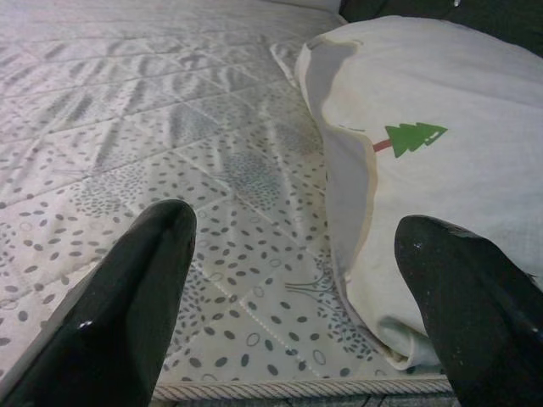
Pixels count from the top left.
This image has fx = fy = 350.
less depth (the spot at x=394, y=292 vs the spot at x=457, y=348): The spot at x=457, y=348.
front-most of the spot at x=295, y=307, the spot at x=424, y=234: The spot at x=424, y=234.
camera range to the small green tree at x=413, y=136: 301 millimeters.
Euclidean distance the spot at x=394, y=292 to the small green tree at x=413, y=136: 137 millimeters.
